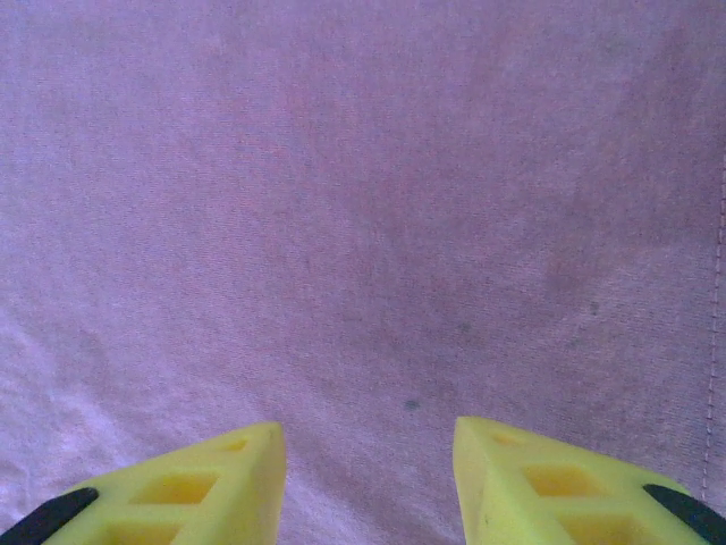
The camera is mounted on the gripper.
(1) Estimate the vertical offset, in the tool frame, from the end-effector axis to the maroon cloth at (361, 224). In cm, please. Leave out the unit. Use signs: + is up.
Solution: +3.5
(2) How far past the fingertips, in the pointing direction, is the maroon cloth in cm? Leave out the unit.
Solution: 3.9
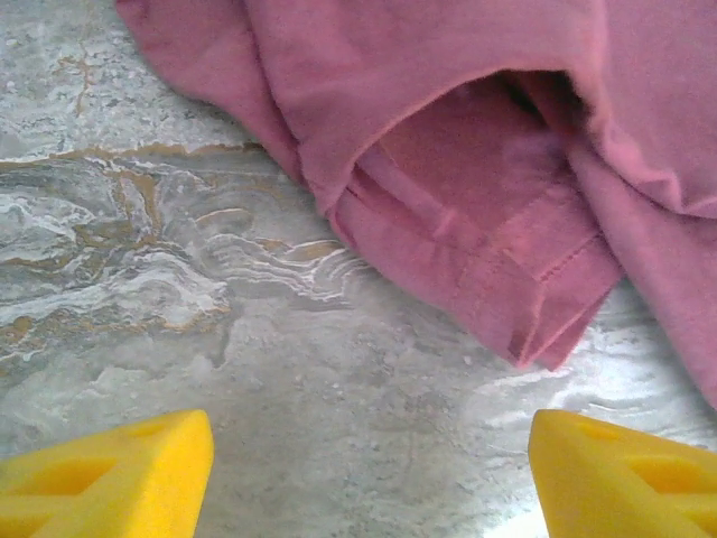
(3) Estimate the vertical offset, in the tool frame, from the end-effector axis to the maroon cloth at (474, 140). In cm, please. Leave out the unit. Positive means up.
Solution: +4.9
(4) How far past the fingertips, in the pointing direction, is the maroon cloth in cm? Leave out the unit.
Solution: 7.4
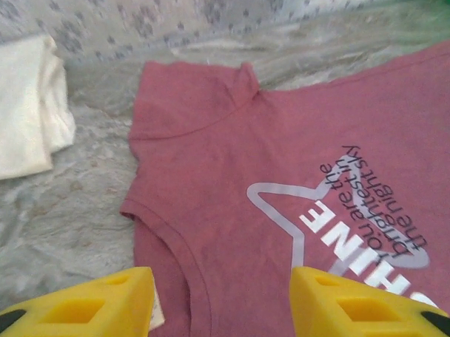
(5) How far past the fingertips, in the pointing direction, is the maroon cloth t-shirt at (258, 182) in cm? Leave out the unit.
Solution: 22.2
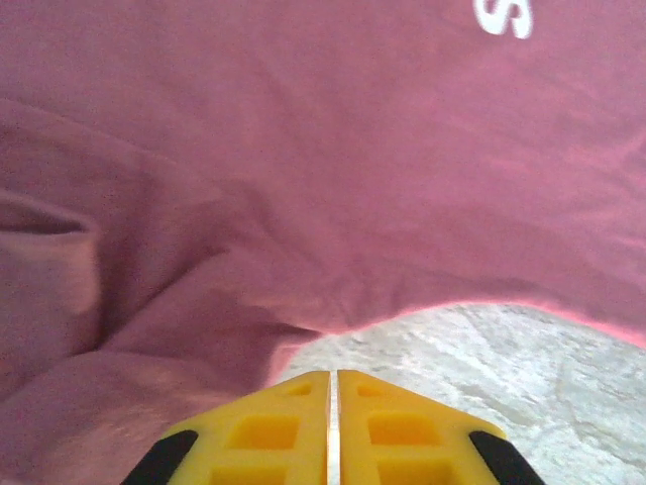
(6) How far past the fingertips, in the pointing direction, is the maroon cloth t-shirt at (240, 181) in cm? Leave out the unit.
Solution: 6.2
